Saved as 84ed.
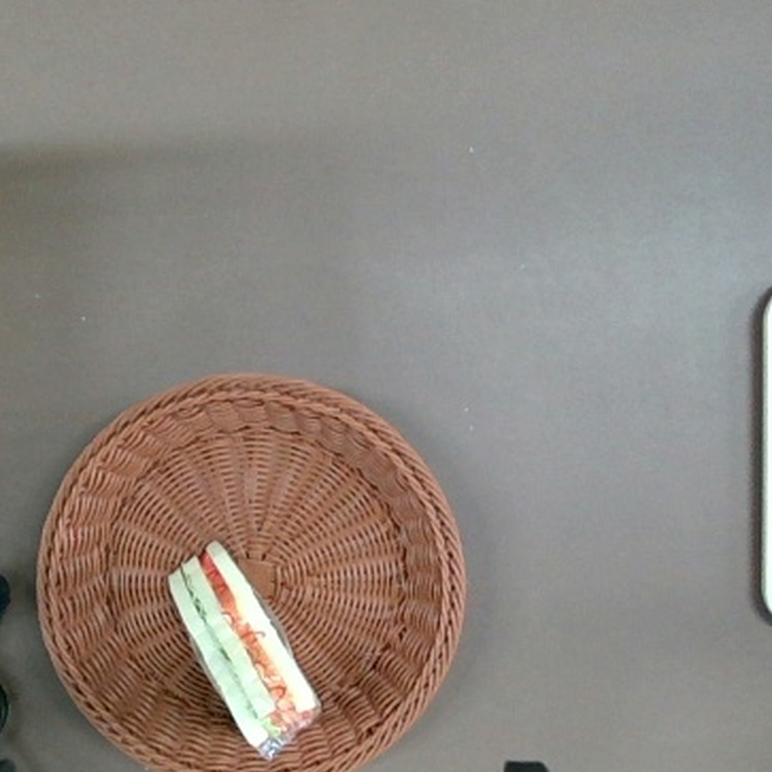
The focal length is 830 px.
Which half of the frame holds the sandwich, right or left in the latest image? left
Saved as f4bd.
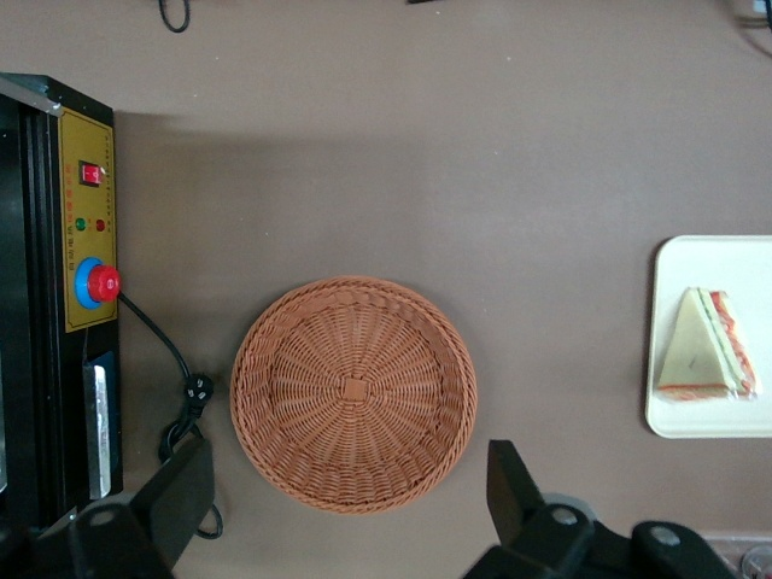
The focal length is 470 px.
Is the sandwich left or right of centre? right
